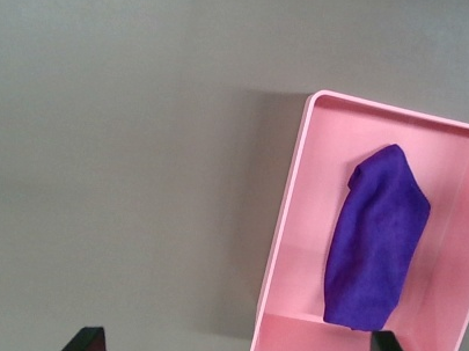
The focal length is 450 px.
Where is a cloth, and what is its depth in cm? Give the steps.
Position in the image: (376, 238)
Edges: (350, 328), (402, 152)
Span in pixels = √((402 - 350)² + (328 - 152)²) = 184 px
Actual span ≈ 23.4 cm
Depth = focal length · actual span / span in pixels = 450 · 23.4 / 184 = 57.2 cm
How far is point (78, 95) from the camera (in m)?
0.53
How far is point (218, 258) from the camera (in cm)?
58.7
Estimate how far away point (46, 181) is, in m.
0.55
